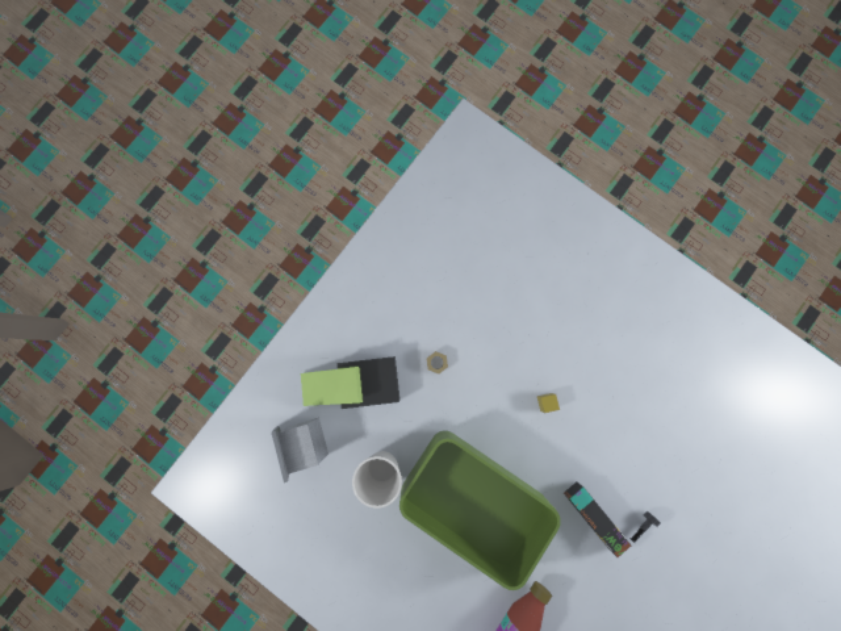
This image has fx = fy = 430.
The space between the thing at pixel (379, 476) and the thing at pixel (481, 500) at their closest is 1 centimetre.
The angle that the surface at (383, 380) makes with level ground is 0 deg.
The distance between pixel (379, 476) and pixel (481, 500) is 16 centimetres.
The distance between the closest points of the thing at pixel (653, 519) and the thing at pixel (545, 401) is 21 centimetres.
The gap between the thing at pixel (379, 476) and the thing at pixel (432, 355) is 14 centimetres.
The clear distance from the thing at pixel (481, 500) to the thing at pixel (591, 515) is 3 centimetres.
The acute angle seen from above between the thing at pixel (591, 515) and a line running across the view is 51 deg.
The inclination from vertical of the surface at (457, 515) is 90 deg.
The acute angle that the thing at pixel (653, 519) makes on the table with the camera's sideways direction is 46 deg.
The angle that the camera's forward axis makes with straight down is 6 deg.
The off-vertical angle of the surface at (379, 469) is 89 deg.
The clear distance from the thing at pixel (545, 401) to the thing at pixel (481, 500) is 11 centimetres.
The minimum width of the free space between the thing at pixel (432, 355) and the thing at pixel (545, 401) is 15 centimetres.
